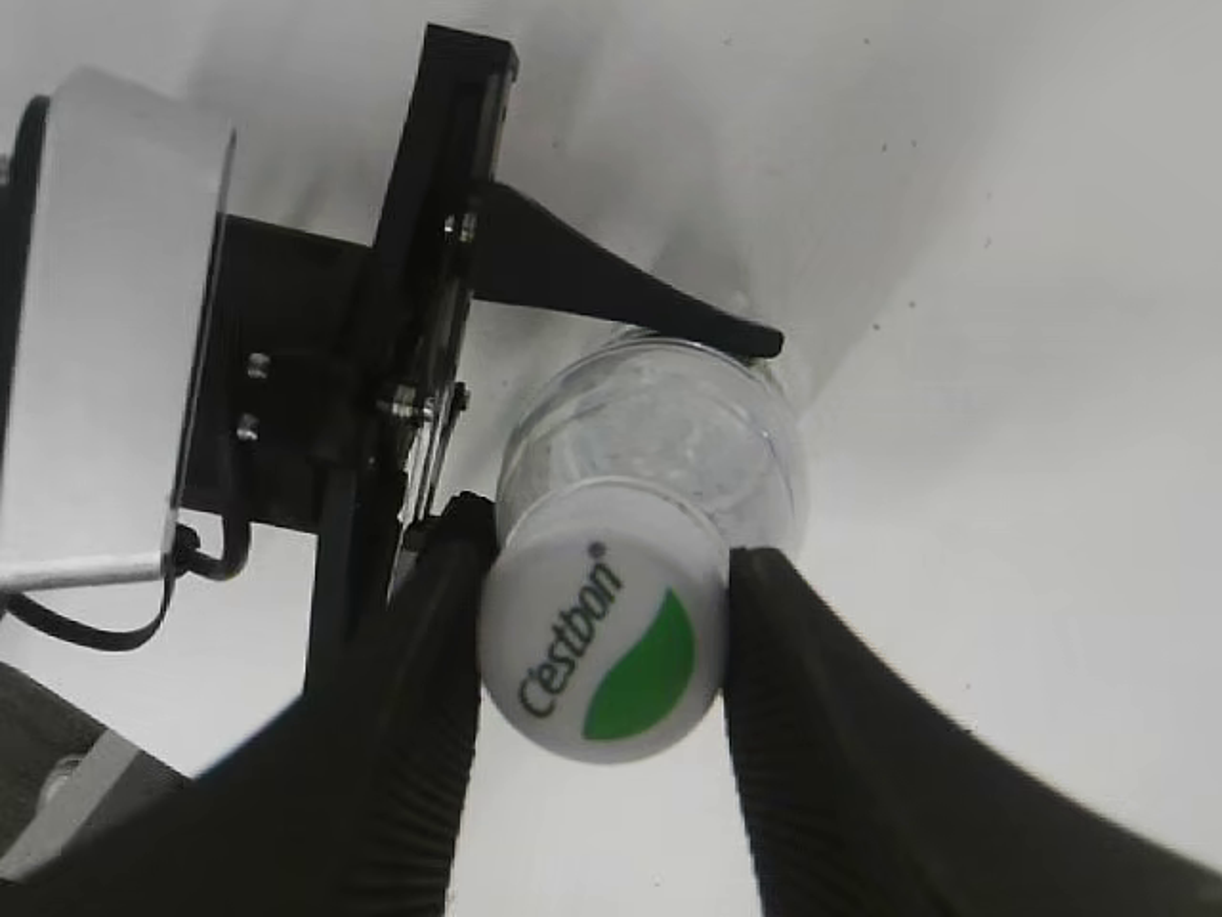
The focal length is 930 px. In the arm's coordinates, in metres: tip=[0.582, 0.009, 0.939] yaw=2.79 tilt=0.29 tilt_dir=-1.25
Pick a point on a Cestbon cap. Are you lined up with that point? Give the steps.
Cestbon cap: at (600, 644)
Going straight down, the gripper lands at: (606, 619)
Gap right in the picture ≈ 0.002 m
Gap up in the picture ≈ 0.002 m
Picture right, in the arm's axes = (cos(yaw), sin(yaw)) = (cos(2.79), sin(2.79)) = (-0.939, 0.344)
Picture up, in the arm's axes = (-sin(yaw), cos(yaw)) = (-0.344, -0.939)
Move = gap right × picture right + gap up × picture up = 0.002 × (-0.939, 0.344) + 0.002 × (-0.344, -0.939) = (-0.003, -0.001) m
Goal = tip + move = (0.582, 0.009) + (-0.003, -0.001) = (0.579, 0.008) m
Length of the move = √((-0.003)² + (-0.001)²) = 0.003 m
Lined up (within 0.02 m)? 0.003 < 0.02, so yes
